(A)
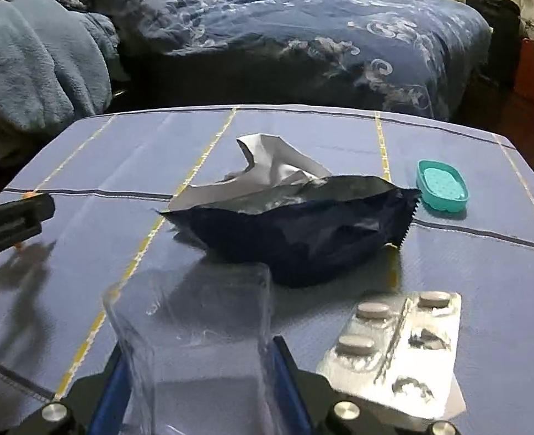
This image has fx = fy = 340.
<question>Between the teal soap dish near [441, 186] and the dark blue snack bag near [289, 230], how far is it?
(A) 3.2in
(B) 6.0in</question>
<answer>B</answer>
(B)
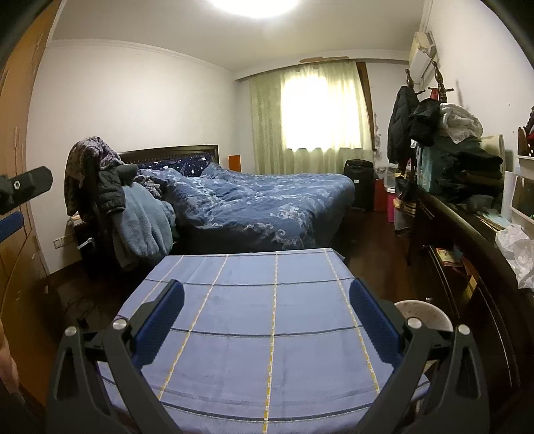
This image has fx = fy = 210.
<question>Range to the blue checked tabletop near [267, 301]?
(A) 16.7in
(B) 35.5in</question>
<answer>A</answer>
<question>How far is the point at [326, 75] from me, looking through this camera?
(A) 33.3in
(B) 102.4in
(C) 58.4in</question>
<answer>B</answer>
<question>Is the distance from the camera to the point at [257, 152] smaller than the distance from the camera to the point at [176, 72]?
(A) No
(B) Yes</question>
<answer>A</answer>
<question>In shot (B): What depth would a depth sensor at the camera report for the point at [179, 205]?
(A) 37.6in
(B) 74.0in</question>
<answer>A</answer>
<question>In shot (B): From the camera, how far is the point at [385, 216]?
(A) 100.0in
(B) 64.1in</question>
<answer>A</answer>
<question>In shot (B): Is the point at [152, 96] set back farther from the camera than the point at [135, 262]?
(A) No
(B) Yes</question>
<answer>B</answer>
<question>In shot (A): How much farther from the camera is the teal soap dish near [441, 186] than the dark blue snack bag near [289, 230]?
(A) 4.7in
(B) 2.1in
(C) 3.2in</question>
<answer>C</answer>
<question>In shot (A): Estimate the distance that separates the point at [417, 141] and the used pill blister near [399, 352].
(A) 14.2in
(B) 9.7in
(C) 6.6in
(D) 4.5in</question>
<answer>B</answer>
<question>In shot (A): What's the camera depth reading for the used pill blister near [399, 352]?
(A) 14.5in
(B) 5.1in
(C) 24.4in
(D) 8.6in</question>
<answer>B</answer>
